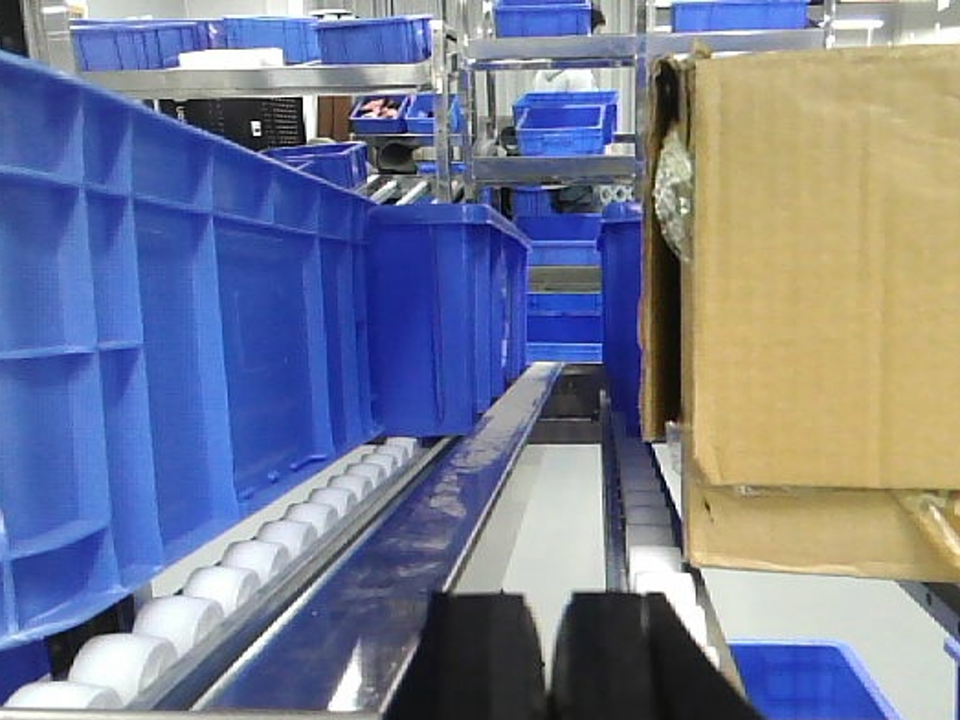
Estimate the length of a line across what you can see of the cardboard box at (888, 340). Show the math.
True span: about 19.1 cm
Edge pixels: (888, 48), (888, 575)
Span in pixels = 575 - 48 = 527 px
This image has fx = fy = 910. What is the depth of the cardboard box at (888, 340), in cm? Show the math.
Distance from the camera = focal length * true span / span in pixels = 910 * 19.1 / 527 = 33.0 cm
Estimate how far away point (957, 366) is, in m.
0.333
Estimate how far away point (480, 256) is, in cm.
68.5
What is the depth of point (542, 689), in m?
0.091
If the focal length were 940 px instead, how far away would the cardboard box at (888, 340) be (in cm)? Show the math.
Distance from the camera = focal length * true span / span in pixels = 940 * 19.1 / 527 = 34.1 cm
